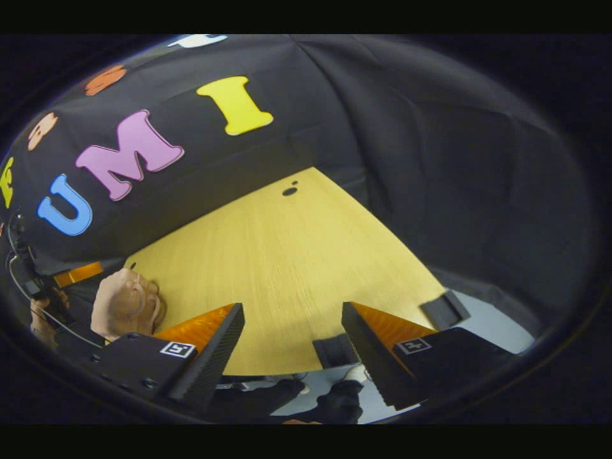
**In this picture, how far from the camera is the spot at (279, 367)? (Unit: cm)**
That's 23.6 cm.

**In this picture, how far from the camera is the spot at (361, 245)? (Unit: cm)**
That's 38.5 cm.

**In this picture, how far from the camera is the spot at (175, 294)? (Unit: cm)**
That's 43.0 cm.

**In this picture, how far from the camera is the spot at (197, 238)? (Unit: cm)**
That's 60.0 cm.

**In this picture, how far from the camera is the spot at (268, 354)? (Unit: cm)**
That's 26.0 cm.

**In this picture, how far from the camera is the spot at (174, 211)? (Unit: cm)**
That's 66.2 cm.

